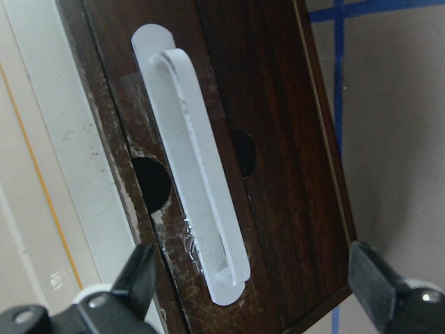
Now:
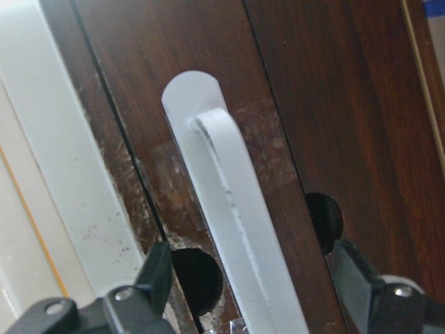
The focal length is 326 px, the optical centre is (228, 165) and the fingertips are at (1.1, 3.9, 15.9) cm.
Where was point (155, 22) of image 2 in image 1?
out of view
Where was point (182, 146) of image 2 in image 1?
[145, 76]
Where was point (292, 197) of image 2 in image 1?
[222, 130]
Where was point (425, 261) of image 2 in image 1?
[311, 192]
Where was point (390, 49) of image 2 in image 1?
[287, 39]
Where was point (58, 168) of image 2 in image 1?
[45, 80]
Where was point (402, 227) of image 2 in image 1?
[295, 164]
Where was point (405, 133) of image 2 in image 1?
[297, 97]
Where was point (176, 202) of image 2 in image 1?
[138, 119]
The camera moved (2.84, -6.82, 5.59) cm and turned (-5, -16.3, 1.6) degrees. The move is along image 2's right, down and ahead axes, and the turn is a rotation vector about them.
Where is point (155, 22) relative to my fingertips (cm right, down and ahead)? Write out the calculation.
Match in image 1: out of view, so can't triangulate
Estimated depth ≈ 16.2 cm
Right of the camera = (x - centre x) × depth / focal length = (155 - 228) × 16.2 / 326 = -3.6 cm
Down from the camera = (y - centre y) × depth / focal length = (22 - 165) × 16.2 / 326 = -7.1 cm
Offset = (right, down, depth) - fingertips = (-3.6, -7.1, 16.2) - (1.1, 3.9, 15.9) = (-4.7, -11.0, 0.3) cm
Is that point where the fingertips would close? no
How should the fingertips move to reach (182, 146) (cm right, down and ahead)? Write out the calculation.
Match in image 1: (145, 76)
Lens distortion: small
With the camera's turn undone = (145, 76) rotated by (5, 16.3, -1.6) degrees = (236, 49)
Shift in y = 49 - 146 = -97 px
Pixels from centre = 49 - 165 = -116 px
Depth = (focal length × move down - pixels from centre × move ahead) / shift = (326 × (-6.82) - (-116) × 5.59) / (-97) = (-2223.32 - (-648.44)) / (-97) = -1574.88 / (-97) = 16.2 cm
Right of the camera = (x - centre x) × depth / focal length = (182 - 228) × 16.2 / 326 = -2.3 cm
Down from the camera = (y - centre y) × depth / focal length = (146 - 165) × 16.2 / 326 = -0.9 cm
Offset = (right, down, depth) - fingertips = (-2.3, -0.9, 16.2) - (1.1, 3.9, 15.9) = (-3.4, -4.8, 0.3) cm
Is that point where the fingertips would close? no
